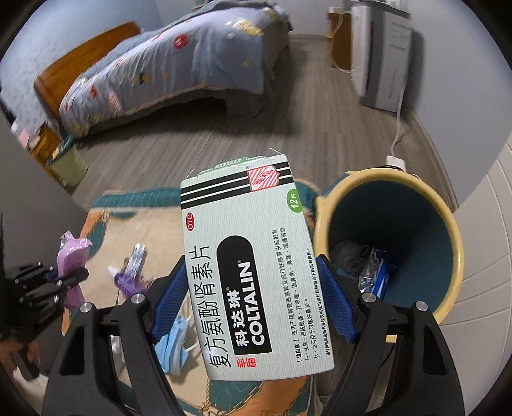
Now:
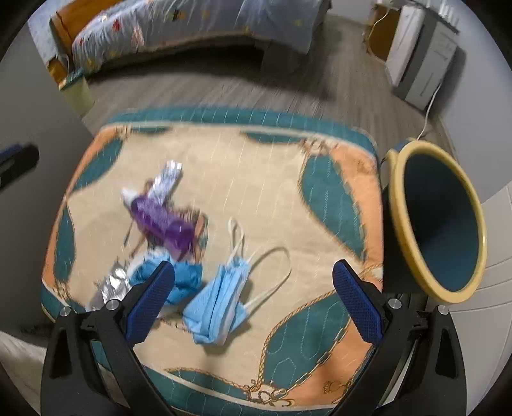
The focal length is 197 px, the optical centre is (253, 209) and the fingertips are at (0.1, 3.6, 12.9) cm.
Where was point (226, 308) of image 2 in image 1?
[171, 352]
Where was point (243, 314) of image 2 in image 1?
[186, 355]
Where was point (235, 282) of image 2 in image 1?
[175, 334]
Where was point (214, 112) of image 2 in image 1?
[164, 194]
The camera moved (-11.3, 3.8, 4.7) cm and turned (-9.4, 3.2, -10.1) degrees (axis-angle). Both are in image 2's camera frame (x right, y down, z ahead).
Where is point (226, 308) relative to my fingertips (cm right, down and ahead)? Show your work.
Same point in image 1: (171, 352)
Lens distortion: too large to triangulate
Depth by eye: about 15.0 cm
Right of the camera: about -2.2 cm
Down from the camera: about 8.3 cm
From the fingertips = (right, down, depth) - fingertips = (-2.2, 8.3, 15.0) - (0.1, 3.6, 12.9) = (-2.3, 4.7, 2.1) cm
Between the fingers? no
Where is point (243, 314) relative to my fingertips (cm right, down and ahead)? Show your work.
Same point in image 1: (186, 355)
Lens distortion: too large to triangulate
Depth by eye: about 15.5 cm
Right of the camera: about -0.9 cm
Down from the camera: about 9.1 cm
From the fingertips = (right, down, depth) - fingertips = (-0.9, 9.1, 15.5) - (0.1, 3.6, 12.9) = (-1.0, 5.5, 2.6) cm
Between the fingers? no
